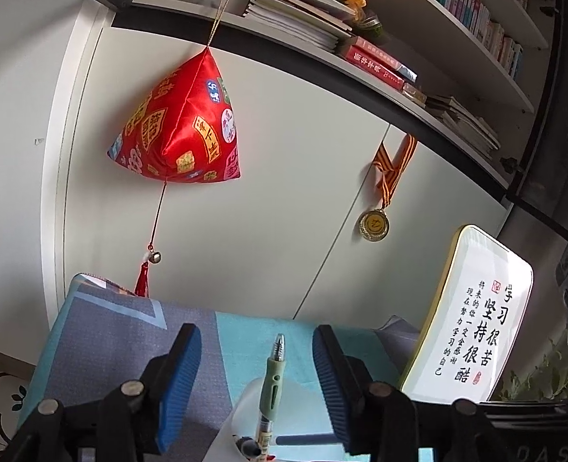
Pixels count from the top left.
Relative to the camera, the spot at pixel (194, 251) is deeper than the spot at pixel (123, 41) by 191 millimeters.
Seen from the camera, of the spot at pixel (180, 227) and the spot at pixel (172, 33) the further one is the spot at pixel (180, 227).
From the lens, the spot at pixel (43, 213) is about 370 millimeters away.
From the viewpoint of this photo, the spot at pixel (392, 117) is 522 millimeters away.
